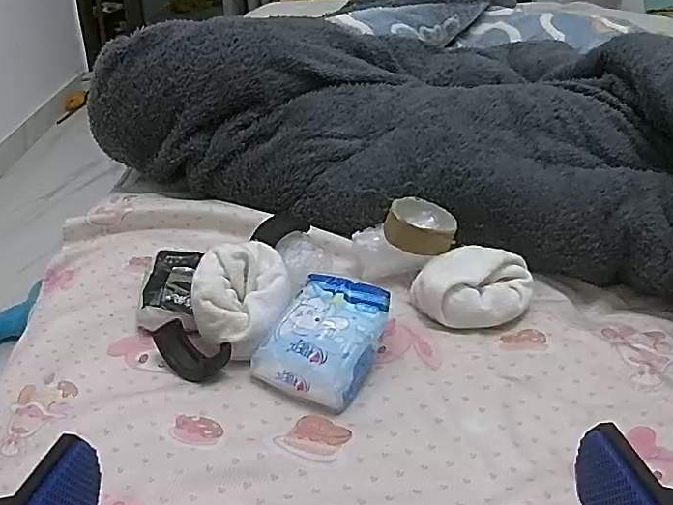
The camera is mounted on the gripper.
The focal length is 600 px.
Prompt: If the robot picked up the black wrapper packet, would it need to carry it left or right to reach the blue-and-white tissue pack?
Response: Right

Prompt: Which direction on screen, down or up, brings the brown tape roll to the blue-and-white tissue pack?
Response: Down

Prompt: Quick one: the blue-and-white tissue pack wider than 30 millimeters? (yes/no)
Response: Yes

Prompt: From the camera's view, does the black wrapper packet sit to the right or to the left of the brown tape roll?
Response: Left

